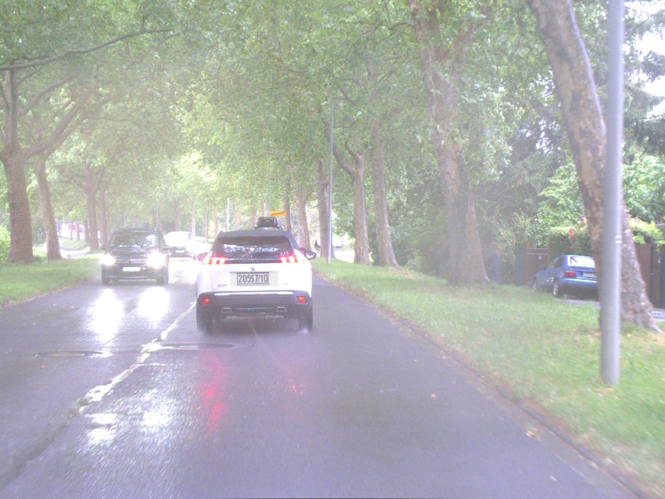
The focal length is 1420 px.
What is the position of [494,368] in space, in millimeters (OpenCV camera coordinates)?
(1718, 1256, 15137)

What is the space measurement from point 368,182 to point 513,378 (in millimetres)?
49740

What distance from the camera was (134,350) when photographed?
59.1 ft

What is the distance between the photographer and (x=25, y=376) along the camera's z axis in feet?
48.4

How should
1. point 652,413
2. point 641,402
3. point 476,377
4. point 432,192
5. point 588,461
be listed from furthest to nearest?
point 432,192, point 476,377, point 641,402, point 652,413, point 588,461

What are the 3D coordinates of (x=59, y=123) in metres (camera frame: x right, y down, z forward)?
(-11.03, -5.04, 57.46)

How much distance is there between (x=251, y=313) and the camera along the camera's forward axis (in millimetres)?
20609

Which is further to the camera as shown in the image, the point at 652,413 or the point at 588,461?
the point at 652,413

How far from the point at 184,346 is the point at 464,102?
1522cm

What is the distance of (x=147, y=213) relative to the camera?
807 inches

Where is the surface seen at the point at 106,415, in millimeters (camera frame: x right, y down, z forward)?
(-1896, 1378, 11914)

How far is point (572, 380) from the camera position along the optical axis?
42.1 ft

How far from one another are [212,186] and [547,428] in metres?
10.2

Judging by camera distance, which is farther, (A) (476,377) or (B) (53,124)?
(B) (53,124)

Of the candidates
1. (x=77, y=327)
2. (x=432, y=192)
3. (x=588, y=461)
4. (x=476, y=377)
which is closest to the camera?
(x=588, y=461)

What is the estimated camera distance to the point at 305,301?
20635 mm

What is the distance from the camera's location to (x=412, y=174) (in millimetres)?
59096

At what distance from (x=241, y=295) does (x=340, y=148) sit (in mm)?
48699

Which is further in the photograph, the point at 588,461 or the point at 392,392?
the point at 392,392

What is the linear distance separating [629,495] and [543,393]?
405 cm

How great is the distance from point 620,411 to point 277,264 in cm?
1008

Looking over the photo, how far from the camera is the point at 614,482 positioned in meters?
8.73

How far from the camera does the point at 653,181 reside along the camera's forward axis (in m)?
49.6
